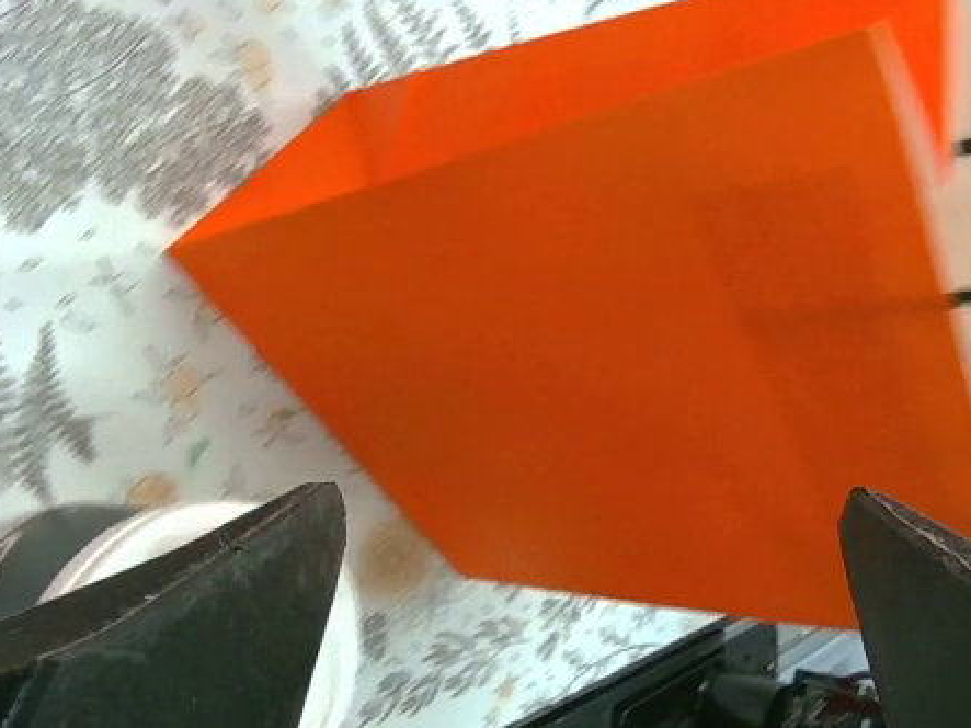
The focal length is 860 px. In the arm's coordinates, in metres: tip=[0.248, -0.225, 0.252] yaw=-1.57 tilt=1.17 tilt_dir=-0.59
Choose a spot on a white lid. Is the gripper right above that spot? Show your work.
White lid: at (152, 533)
Going straight down, the gripper lands at: (58, 453)
Offset right in the picture ≈ -0.020 m (measured parallel to the ground, though from here the point appears right of the landing spot)
Offset up in the picture ≈ -0.014 m
Picture right, in the arm's axes = (cos(yaw), sin(yaw)) = (cos(-1.57), sin(-1.57)) = (0.001, -1.000)
Picture up, in the arm's axes = (-sin(yaw), cos(yaw)) = (1.000, 0.001)
Move = offset right * picture right + offset up * picture up = -0.020 * (0.001, -1.000) + (-0.014) * (1.000, 0.001) = (-0.014, 0.020) m
Target = tip + move = (0.248, -0.225) + (-0.014, 0.020) = (0.234, -0.205) m
Length of the move = sqrt((-0.014)^2 + 0.020^2) = 0.024 m
Lined up (within 0.02 m)? 0.024 >= 0.02, so no
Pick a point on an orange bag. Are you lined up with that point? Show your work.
Orange bag: at (597, 281)
Going straight down, the gripper lands at: (58, 453)
Offset right in the picture ≈ 0.068 m
Offset up in the picture ≈ 0.051 m
Picture right, in the arm's axes = (cos(yaw), sin(yaw)) = (cos(-1.57), sin(-1.57)) = (0.001, -1.000)
Picture up, in the arm's axes = (-sin(yaw), cos(yaw)) = (1.000, 0.001)
Move = offset right * picture right + offset up * picture up = 0.068 * (0.001, -1.000) + 0.051 * (1.000, 0.001) = (0.051, -0.068) m
Target = tip + move = (0.248, -0.225) + (0.051, -0.068) = (0.299, -0.293) m
Length of the move = sqrt(0.051^2 + (-0.068)^2) = 0.085 m
Lined up (within 0.02 m)? 0.085 >= 0.02, so no
